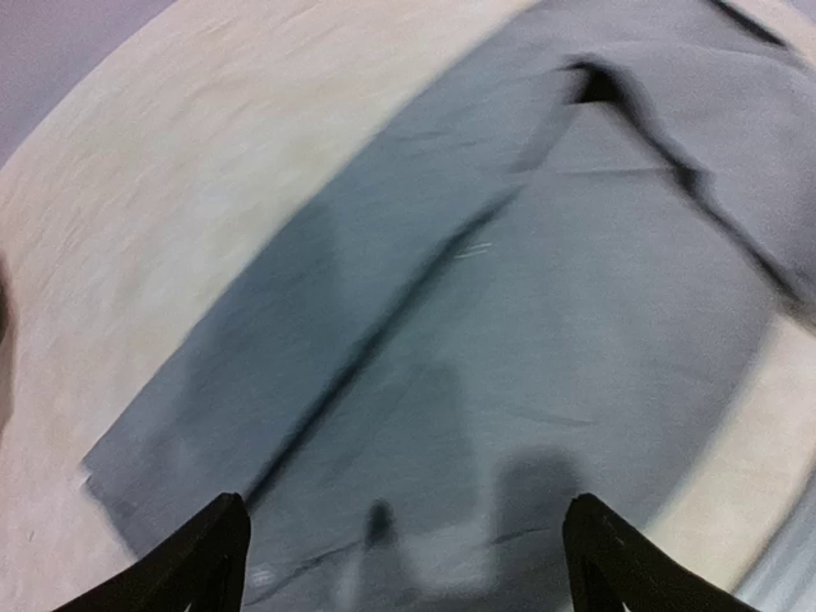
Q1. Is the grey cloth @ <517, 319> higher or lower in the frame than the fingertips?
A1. Higher.

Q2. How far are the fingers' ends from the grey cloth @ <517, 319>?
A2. 13.4 cm.

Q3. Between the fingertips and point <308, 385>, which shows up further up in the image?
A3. Point <308, 385>.

